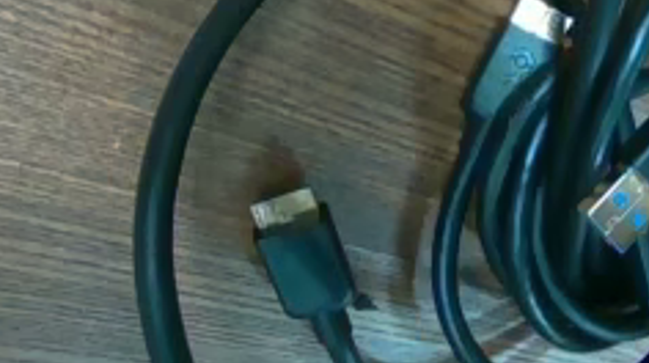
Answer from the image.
Quick question, how long is the plug at pixel (301,251)?
~25 mm.
Quick check: width of the plug at pixel (301,251)?
~14 mm.
Tell me how far into the scene the plug at pixel (301,251) sits, measured from the camera.
~168 mm.
